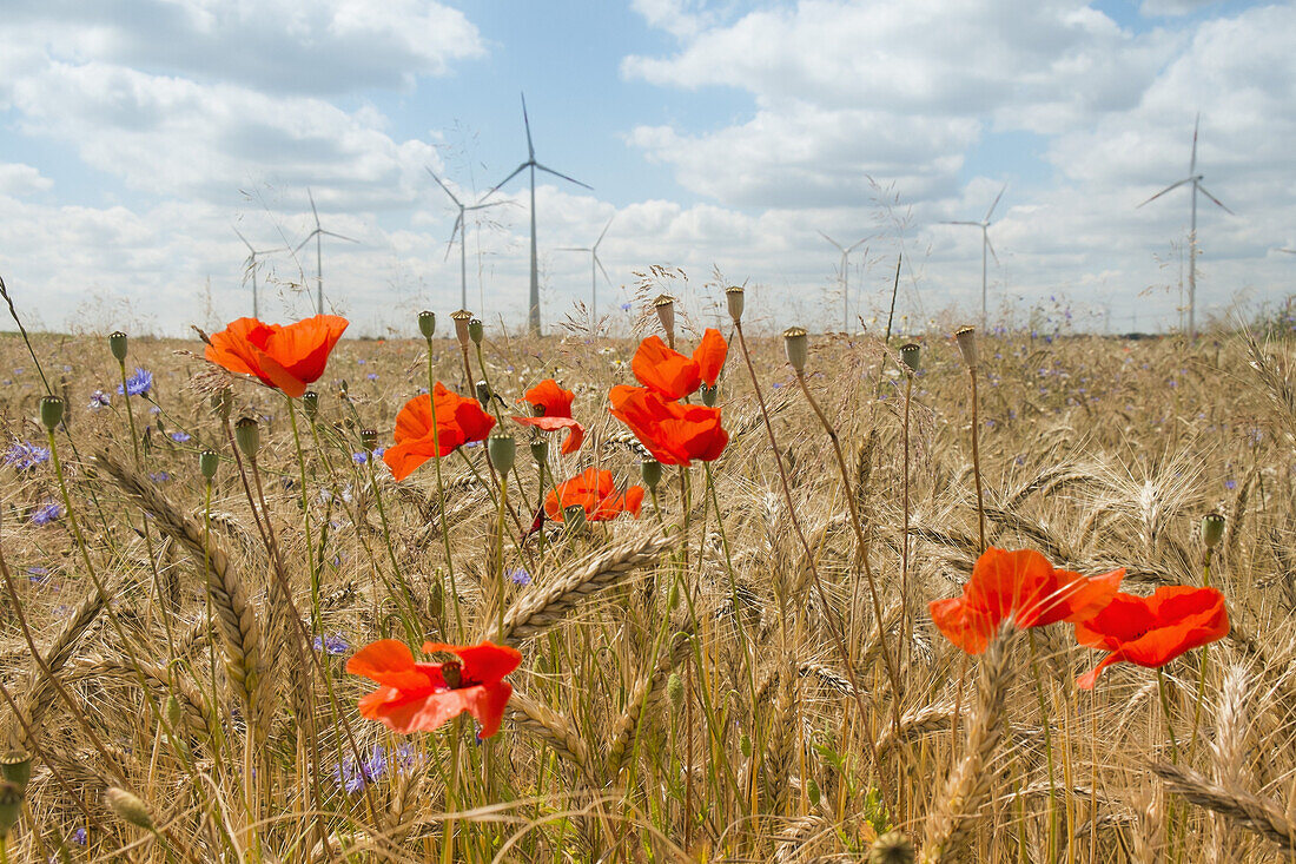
The red poppy flower at pixel (1019, 595) has a depth from the camera of 39.0 centimeters.
Along its longest axis, the red poppy flower at pixel (1019, 595) measures 7.5 centimeters.
